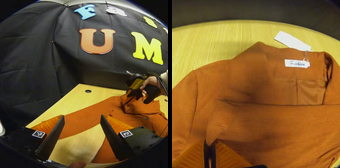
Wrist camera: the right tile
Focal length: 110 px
The distance from the camera to pixel column 237, row 67 comes out to 184 millimetres.
Measured from the camera, pixel column 215, row 44 is 212 millimetres away.
Seen from the camera, of pixel column 233, row 146 and the table located at column 182, row 47 the further one is the table located at column 182, row 47.
Measured in 3D, the distance from the table located at column 182, row 47 to pixel column 206, row 155 is 254 millimetres.
The camera is separated from pixel column 206, row 155 by 83 millimetres.
